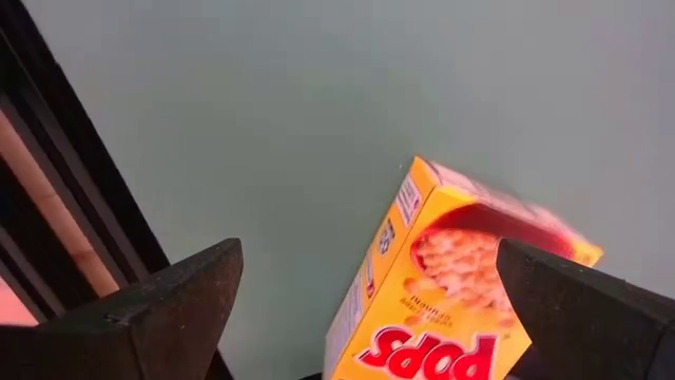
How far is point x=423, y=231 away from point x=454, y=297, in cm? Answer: 3.3 centimetres
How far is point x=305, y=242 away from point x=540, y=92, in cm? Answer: 13.5 centimetres
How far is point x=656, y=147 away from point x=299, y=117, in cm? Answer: 16.8 centimetres
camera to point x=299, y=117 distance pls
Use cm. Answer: 16.0 centimetres
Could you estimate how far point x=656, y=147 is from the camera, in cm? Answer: 15.8 centimetres
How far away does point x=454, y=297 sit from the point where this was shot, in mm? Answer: 139 millimetres
